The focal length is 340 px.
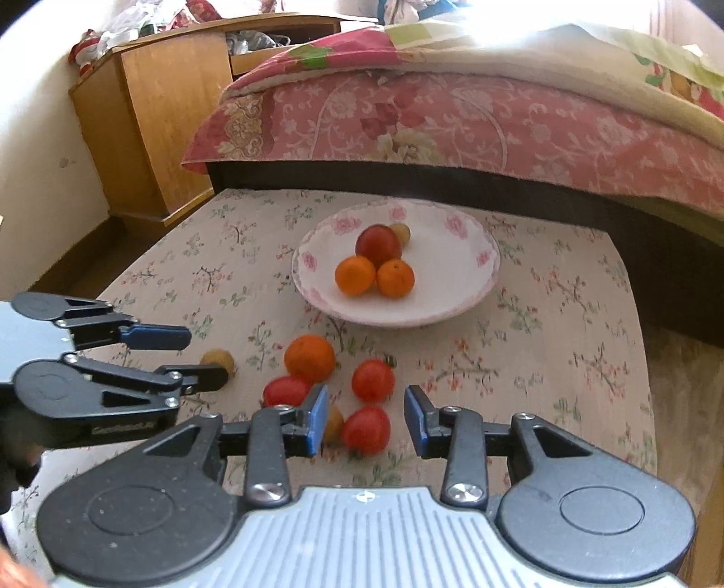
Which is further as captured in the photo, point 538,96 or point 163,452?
point 538,96

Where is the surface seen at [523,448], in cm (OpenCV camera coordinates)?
(3.8, 3.3, 7.1)

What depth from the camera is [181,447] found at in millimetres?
75

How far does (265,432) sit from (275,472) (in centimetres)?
2.0

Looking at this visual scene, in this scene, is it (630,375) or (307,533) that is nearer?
(307,533)

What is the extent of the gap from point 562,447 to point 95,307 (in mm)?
260

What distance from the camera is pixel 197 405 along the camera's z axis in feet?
0.77

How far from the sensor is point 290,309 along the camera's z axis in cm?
29.9

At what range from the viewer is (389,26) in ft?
1.03

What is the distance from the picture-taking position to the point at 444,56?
0.28 metres

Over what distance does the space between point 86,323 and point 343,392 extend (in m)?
0.18

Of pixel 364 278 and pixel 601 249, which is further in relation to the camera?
pixel 601 249

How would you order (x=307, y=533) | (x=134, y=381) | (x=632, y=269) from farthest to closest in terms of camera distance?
(x=632, y=269), (x=134, y=381), (x=307, y=533)

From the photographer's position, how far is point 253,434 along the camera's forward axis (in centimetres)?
7.9

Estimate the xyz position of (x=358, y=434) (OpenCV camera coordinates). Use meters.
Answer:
(-0.004, 0.071, 0.191)

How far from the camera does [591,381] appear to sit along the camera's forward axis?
20.7 cm

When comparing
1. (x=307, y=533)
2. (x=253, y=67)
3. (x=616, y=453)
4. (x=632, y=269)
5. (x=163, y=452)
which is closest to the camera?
(x=307, y=533)

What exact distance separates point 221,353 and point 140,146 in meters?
0.76

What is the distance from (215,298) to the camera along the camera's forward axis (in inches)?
12.59

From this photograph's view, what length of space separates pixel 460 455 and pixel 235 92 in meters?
0.58

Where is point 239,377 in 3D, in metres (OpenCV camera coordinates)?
(-0.099, 0.050, 0.251)

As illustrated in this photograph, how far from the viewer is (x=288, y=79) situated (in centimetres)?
37.1

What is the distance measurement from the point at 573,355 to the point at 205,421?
0.25 m
